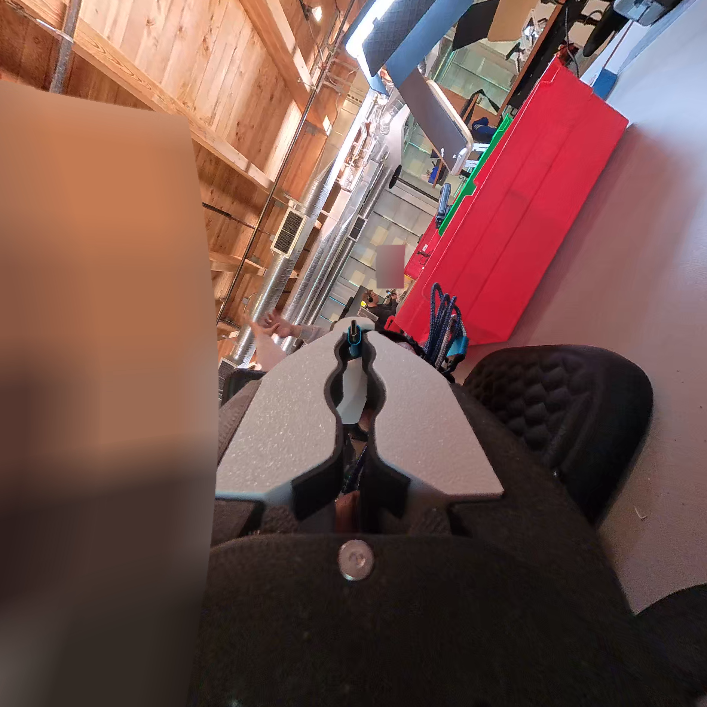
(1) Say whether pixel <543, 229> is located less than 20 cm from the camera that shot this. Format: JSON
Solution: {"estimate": false}
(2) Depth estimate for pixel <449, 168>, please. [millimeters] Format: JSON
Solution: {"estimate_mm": 1139}
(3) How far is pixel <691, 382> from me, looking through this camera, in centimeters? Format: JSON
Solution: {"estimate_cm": 12.4}
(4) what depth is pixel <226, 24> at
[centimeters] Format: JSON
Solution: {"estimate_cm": 277.2}
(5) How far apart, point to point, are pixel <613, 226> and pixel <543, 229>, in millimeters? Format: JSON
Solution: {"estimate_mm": 70}
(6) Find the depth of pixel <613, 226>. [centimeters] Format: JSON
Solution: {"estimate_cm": 24.0}
